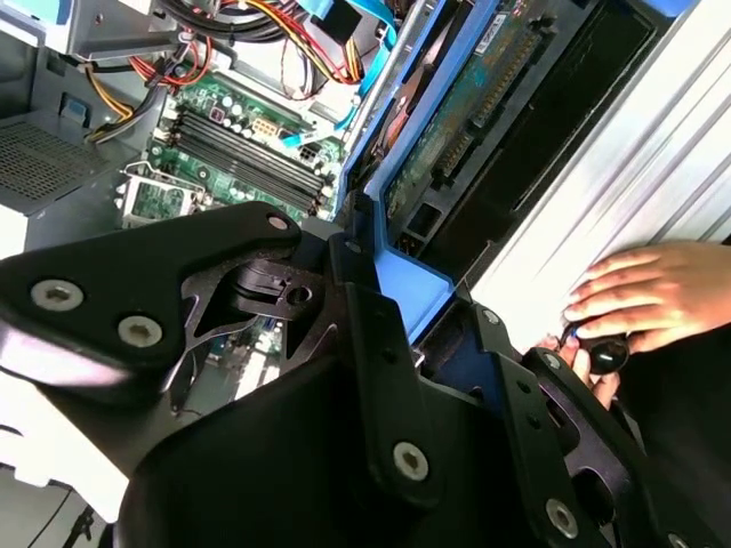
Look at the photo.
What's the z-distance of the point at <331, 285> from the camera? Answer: approx. 10.4 cm
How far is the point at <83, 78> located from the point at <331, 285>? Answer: approx. 38.9 cm
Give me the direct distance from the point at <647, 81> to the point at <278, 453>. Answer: approx. 43.3 cm
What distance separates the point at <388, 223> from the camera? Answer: approx. 14.8 cm
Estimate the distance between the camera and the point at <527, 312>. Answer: approx. 48.3 cm
